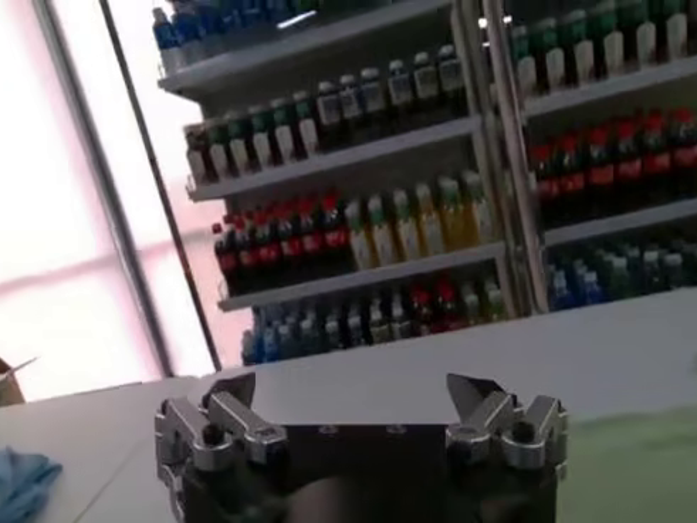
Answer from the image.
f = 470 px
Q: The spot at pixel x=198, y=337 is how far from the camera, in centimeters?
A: 220.1 cm or so.
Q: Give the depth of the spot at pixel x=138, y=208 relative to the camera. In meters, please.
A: The camera is 2.065 m from the spot at pixel x=138, y=208.
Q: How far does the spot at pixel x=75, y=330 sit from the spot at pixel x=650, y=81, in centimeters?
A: Roughly 247.5 cm.
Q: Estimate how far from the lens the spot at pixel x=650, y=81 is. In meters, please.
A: 1.224 m.
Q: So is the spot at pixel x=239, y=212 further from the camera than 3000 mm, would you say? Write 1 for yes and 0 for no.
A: 0
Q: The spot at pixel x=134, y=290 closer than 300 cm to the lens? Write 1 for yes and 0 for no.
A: 1
